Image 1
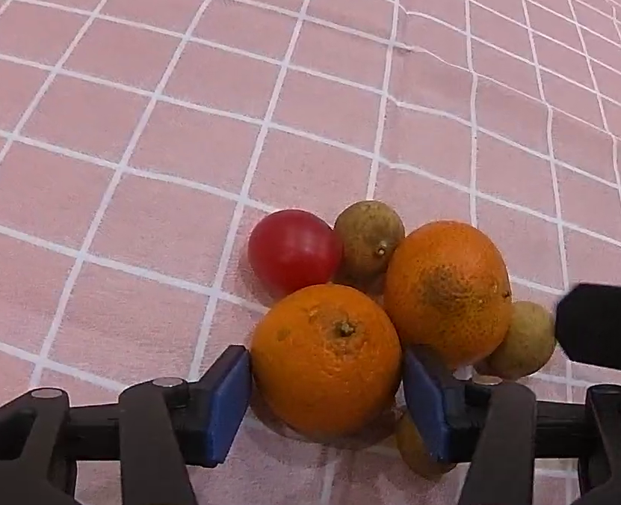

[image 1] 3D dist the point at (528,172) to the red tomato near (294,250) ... 141 mm.
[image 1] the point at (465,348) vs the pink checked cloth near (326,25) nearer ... The point at (465,348).
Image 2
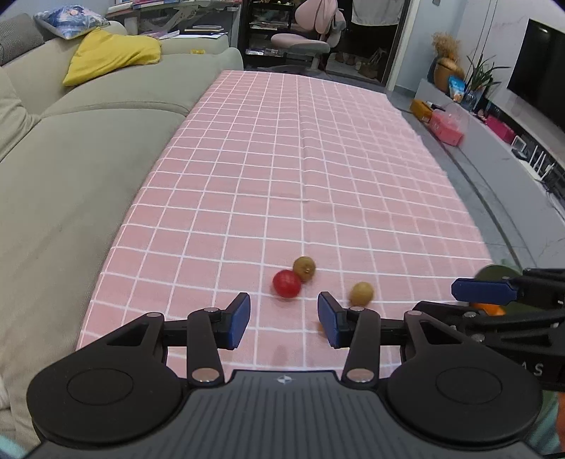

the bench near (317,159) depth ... 461 mm.
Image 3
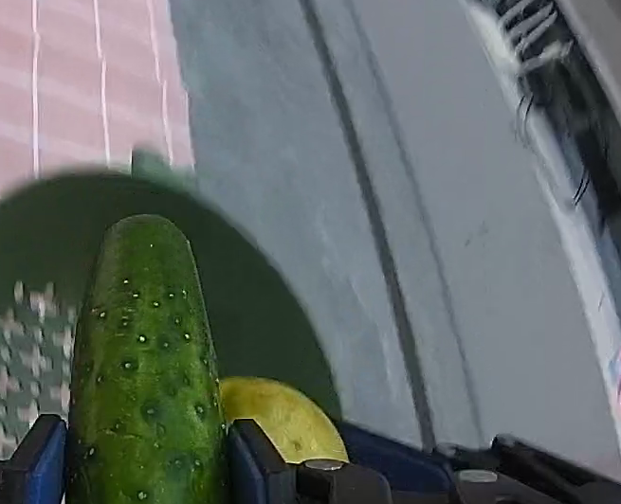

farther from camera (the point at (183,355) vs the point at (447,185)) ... The point at (447,185).
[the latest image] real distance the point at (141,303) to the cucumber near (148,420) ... 34 mm.
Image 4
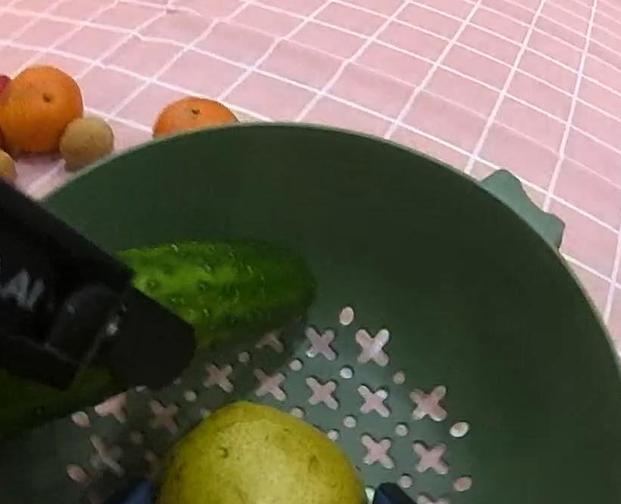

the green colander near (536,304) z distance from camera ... 170 mm.
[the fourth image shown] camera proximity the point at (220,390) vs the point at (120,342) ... The point at (120,342).
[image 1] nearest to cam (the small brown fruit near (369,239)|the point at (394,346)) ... The point at (394,346).
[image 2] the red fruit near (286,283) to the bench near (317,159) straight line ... 277 mm.
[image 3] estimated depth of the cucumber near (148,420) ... 131 mm.
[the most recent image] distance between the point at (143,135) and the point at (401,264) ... 168 mm.
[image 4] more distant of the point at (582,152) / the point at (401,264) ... The point at (582,152).
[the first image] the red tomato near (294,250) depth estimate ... 172 mm.
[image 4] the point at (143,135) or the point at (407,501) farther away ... The point at (143,135).
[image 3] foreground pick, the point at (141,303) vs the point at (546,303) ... The point at (141,303).
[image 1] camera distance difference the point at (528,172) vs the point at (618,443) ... 179 mm.
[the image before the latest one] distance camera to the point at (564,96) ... 1703 mm.
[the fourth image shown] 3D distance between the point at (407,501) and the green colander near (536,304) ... 84 mm.
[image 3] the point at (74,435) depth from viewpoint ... 133 mm.
